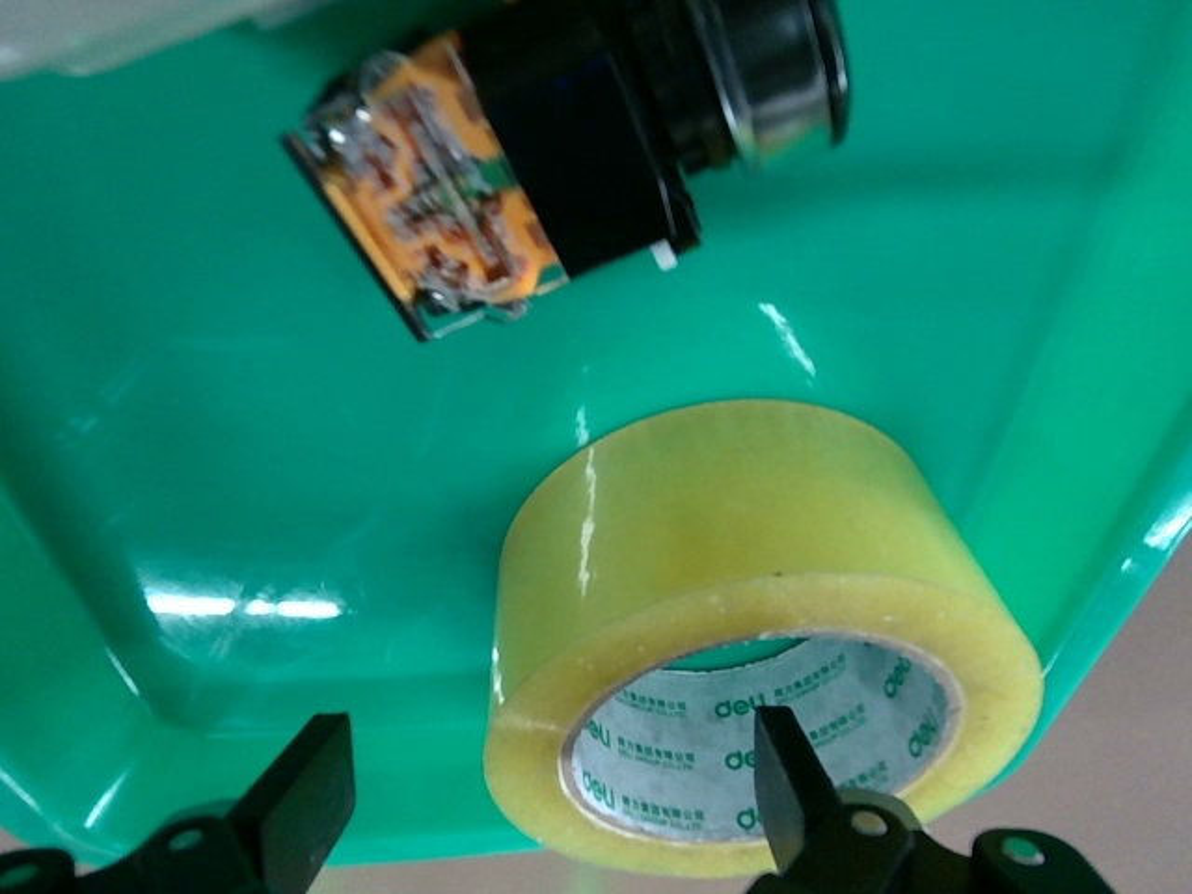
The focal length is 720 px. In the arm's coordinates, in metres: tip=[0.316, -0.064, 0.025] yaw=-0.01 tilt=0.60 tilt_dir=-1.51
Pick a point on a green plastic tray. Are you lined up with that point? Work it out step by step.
Green plastic tray: pixel (267, 492)
Going straight down, the gripper lands at: (556, 727)
Gap right in the picture ~ -0.059 m
Gap up in the picture ~ 0.048 m
Picture right, in the arm's axes = (cos(yaw), sin(yaw)) = (cos(-0.01), sin(-0.01)) = (1.000, -0.010)
Picture up, in the arm's axes = (-sin(yaw), cos(yaw)) = (0.010, 1.000)
Move = gap right * picture right + gap up * picture up = -0.059 * (1.000, -0.010) + 0.048 * (0.010, 1.000) = (-0.059, 0.049) m
Target = tip + move = (0.316, -0.064) + (-0.059, 0.049) = (0.257, -0.015) m
Distance to move = sqrt((-0.059)**2 + 0.049**2) = 0.077 m
Lined up (within 0.02 m)? 0.077 >= 0.02, so no
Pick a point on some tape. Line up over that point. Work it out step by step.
Tape: pixel (734, 557)
Going straight down, the gripper lands at: (556, 727)
Gap right in the picture ~ 0.034 m
Gap up in the picture ~ 0.059 m
Picture right, in the arm's axes = (cos(yaw), sin(yaw)) = (cos(-0.01), sin(-0.01)) = (1.000, -0.010)
Picture up, in the arm's axes = (-sin(yaw), cos(yaw)) = (0.010, 1.000)
Move = gap right * picture right + gap up * picture up = 0.034 * (1.000, -0.010) + 0.059 * (0.010, 1.000) = (0.035, 0.059) m
Target = tip + move = (0.316, -0.064) + (0.035, 0.059) = (0.351, -0.005) m
Distance to move = sqrt(0.035**2 + 0.059**2) = 0.069 m
Already lined up (within 0.02 m)? 0.069 >= 0.02, so no
